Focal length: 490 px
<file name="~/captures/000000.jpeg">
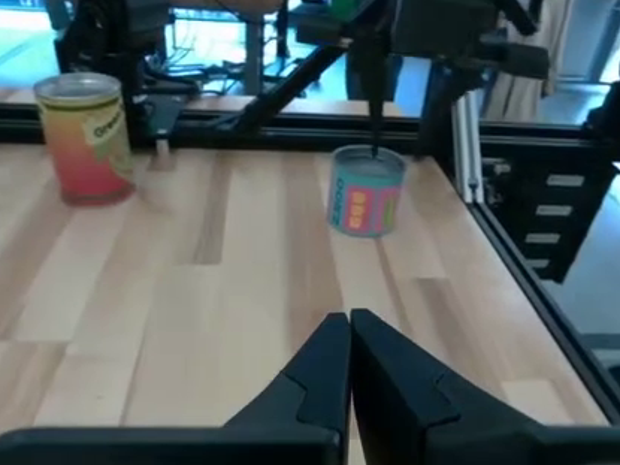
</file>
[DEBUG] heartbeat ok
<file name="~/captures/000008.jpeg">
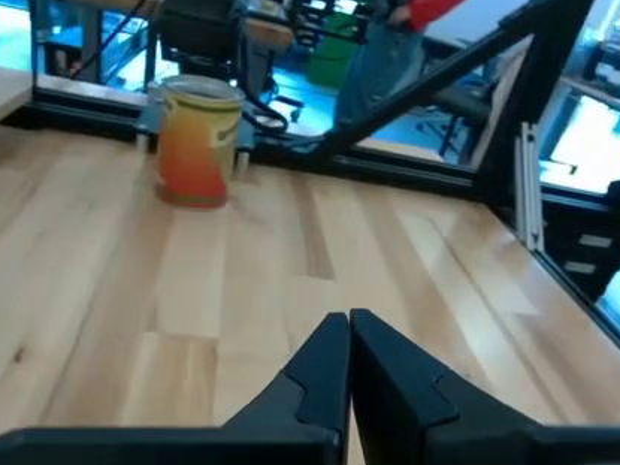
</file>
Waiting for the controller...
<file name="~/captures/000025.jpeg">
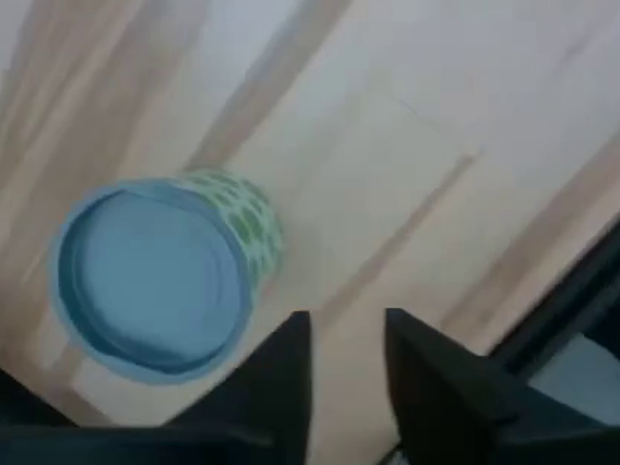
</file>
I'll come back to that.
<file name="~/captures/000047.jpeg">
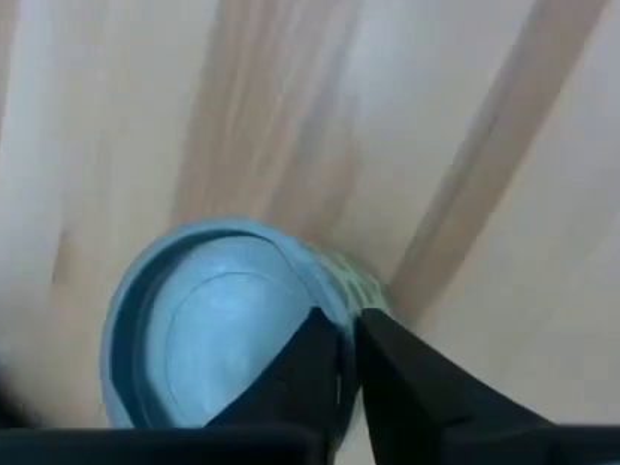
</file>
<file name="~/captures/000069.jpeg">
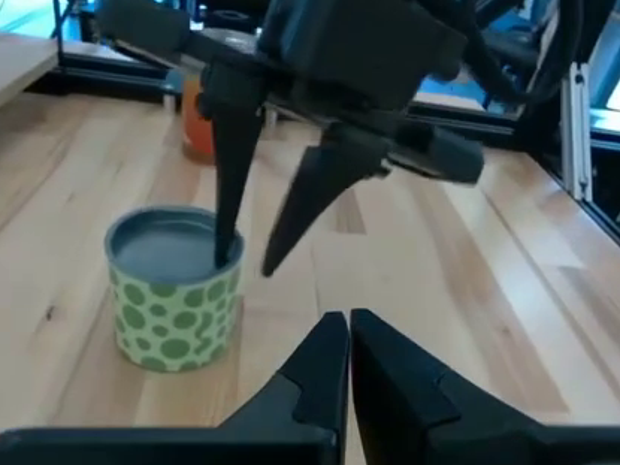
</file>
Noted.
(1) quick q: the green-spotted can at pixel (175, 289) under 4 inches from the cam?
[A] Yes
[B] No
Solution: [B] No
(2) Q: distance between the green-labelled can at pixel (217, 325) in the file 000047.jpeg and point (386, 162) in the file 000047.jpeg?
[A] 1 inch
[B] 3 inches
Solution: [B] 3 inches
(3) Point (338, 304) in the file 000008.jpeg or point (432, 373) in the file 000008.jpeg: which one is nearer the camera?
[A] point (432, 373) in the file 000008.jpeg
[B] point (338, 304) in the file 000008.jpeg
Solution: [A] point (432, 373) in the file 000008.jpeg
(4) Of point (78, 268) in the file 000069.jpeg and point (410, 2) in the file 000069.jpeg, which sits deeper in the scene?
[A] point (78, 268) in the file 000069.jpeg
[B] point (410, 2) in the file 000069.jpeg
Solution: [A] point (78, 268) in the file 000069.jpeg
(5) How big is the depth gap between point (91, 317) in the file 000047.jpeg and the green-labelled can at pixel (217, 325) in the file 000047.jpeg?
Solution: 4 inches
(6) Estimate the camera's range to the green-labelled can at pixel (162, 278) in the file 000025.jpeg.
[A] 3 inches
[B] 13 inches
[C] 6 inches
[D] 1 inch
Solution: [C] 6 inches
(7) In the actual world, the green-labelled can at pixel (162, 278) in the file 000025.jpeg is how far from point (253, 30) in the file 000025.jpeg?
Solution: 4 inches
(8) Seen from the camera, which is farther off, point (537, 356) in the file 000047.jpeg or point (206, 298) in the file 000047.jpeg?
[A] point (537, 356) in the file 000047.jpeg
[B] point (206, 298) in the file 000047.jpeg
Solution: [A] point (537, 356) in the file 000047.jpeg
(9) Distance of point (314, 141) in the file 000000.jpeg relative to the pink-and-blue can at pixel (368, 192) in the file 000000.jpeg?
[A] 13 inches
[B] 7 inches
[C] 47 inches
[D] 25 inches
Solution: [B] 7 inches
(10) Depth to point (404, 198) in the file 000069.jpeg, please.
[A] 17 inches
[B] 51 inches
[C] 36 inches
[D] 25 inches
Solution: [A] 17 inches
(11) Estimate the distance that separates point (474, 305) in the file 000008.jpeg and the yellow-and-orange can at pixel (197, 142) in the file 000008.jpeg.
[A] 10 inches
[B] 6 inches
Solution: [A] 10 inches
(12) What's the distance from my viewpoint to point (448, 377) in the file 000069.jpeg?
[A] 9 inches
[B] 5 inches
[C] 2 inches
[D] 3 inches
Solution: [D] 3 inches
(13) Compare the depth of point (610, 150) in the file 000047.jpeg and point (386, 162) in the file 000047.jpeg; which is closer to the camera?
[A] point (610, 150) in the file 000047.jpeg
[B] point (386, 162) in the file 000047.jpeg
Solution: [A] point (610, 150) in the file 000047.jpeg
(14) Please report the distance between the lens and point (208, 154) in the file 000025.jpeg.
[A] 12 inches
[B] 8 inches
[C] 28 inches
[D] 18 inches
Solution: [B] 8 inches
